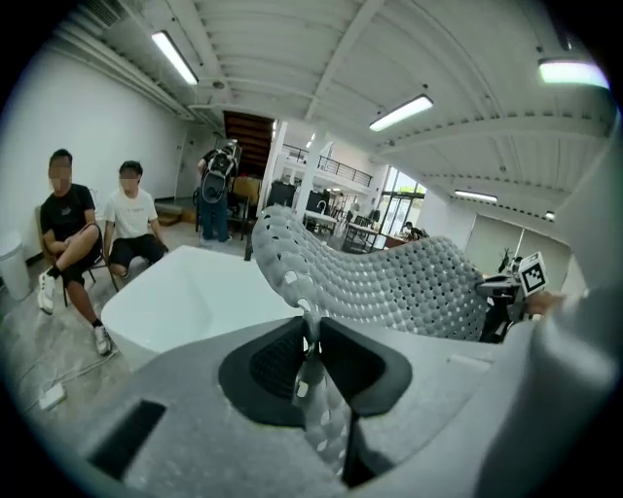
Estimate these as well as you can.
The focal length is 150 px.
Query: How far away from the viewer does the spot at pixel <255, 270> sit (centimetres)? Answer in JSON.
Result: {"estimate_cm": 94.3}
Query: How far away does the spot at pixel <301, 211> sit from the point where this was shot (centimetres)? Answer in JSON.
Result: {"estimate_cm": 317.3}
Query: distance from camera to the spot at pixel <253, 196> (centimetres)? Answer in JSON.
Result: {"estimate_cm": 299.0}
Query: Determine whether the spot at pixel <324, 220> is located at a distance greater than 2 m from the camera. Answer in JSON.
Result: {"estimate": true}
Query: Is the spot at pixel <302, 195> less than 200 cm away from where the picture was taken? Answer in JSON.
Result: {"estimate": false}
